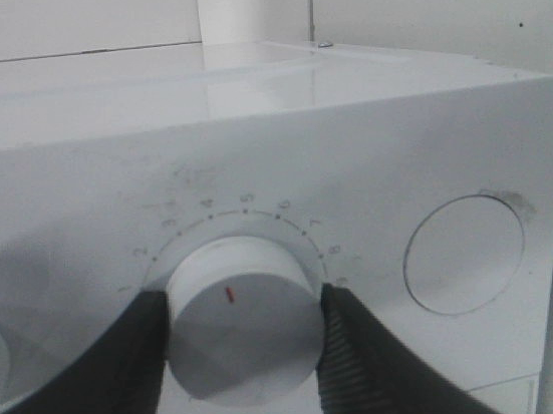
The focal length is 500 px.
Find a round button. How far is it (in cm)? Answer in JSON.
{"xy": [466, 250], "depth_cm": 13.6}
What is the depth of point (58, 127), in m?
0.120
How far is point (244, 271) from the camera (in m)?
0.107
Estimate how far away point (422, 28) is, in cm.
22.5
